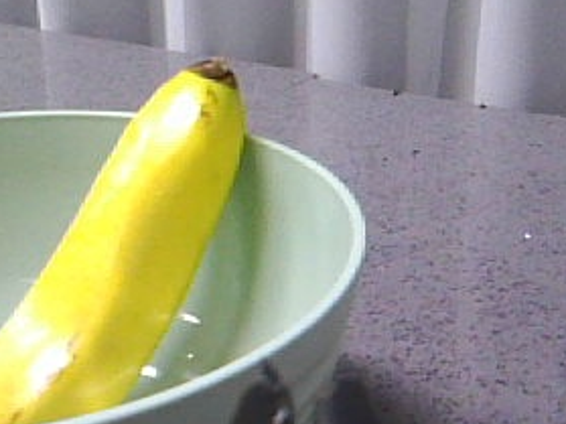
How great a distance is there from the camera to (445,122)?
0.65 metres

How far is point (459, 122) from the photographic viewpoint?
2.132ft

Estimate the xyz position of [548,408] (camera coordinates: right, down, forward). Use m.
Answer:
(0.095, 0.070, 0.358)

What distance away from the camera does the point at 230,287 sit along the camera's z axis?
1.103 feet

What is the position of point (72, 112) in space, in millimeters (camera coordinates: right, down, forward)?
(-75, -35, 353)

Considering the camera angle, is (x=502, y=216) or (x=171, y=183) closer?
(x=171, y=183)

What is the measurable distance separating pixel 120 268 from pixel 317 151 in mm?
318

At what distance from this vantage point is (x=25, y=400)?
27.6cm

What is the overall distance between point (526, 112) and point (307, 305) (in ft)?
1.38

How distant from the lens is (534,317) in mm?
418

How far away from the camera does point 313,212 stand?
300 millimetres

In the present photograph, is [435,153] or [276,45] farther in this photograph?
[276,45]

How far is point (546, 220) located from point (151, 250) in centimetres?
27.3

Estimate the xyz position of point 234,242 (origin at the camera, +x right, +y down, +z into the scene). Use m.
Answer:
(-0.016, 0.010, 0.335)

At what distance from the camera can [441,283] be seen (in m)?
0.45

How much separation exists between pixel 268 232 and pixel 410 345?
0.339ft

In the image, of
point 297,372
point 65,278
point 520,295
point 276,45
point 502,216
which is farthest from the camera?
point 276,45

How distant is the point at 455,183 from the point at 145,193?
286mm

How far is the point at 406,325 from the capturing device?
41.0 centimetres

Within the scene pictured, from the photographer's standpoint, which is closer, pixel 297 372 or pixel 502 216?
pixel 297 372

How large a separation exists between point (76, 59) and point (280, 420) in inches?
28.53

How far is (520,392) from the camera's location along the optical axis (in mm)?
367

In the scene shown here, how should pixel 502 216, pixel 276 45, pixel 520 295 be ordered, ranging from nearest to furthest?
pixel 520 295 < pixel 502 216 < pixel 276 45
